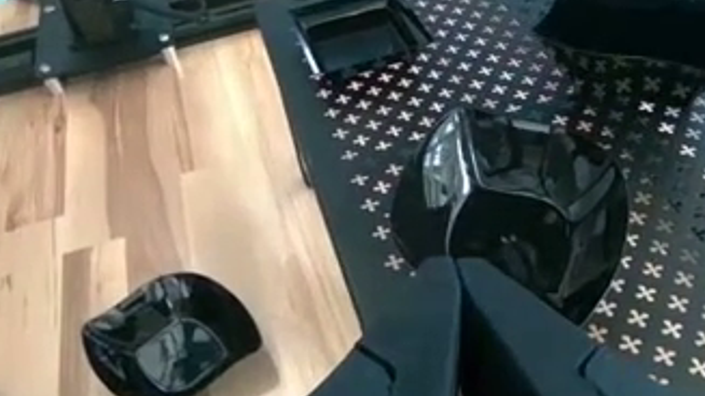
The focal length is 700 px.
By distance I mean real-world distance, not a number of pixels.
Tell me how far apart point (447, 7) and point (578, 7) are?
97mm

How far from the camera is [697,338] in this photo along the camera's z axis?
23.1 centimetres

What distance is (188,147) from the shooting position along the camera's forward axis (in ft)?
1.86

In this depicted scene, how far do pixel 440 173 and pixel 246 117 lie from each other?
35.2 centimetres

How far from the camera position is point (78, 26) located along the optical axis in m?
0.64

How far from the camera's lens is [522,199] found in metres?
0.24

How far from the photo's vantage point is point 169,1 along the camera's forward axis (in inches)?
26.94

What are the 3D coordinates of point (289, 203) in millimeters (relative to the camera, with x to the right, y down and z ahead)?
(-44, 3, 511)

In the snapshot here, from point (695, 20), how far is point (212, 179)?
1.192 feet

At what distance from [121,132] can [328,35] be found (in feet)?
0.93

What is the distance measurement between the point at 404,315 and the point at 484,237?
16.5 cm

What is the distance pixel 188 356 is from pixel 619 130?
0.26 metres

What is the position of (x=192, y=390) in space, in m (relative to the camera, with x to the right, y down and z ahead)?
(-0.087, 0.106, 0.398)

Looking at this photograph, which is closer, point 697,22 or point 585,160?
point 585,160

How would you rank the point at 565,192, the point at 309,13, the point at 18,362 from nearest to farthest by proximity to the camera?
1. the point at 565,192
2. the point at 309,13
3. the point at 18,362

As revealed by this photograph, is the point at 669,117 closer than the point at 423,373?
No

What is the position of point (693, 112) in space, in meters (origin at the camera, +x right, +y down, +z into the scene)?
(0.152, -0.038, 0.301)

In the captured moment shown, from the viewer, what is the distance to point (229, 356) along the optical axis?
0.41 m

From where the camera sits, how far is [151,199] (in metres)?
0.53

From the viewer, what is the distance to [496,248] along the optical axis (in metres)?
0.24

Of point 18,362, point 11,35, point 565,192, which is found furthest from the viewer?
point 11,35

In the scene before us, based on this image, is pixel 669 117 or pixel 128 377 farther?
pixel 128 377

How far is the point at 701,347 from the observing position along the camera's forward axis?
0.23 m
